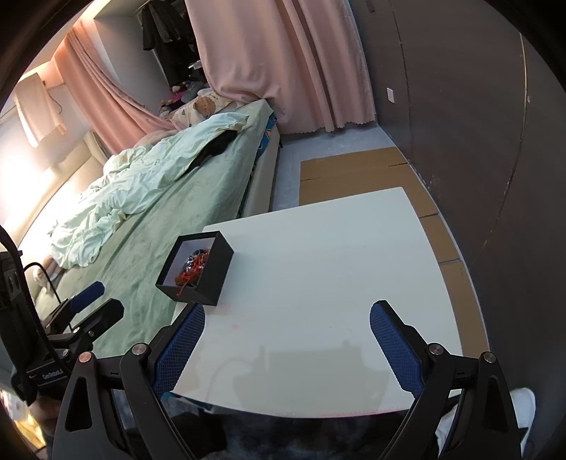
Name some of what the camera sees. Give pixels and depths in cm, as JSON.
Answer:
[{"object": "box", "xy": [213, 279], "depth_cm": 33.2}]

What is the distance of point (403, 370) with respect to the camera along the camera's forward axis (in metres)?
0.067

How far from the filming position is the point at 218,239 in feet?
1.164

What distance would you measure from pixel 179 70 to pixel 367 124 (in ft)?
6.177

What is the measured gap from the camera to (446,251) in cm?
68.3

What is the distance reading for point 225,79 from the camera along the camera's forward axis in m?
1.174

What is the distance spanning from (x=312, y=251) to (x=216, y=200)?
365 millimetres

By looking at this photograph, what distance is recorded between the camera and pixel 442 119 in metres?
0.566

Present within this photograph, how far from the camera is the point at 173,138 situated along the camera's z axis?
44.69 inches

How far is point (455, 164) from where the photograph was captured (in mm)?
584

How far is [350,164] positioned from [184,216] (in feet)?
3.400

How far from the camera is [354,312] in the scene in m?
0.260

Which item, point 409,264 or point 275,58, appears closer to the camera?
point 409,264

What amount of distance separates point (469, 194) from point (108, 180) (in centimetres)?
194.1

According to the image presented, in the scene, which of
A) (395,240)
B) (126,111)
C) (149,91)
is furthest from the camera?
(149,91)

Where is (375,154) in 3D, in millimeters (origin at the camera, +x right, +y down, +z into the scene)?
(566, -564, 1224)

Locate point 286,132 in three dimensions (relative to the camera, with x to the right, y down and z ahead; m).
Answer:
(0.003, -0.889, 1.582)
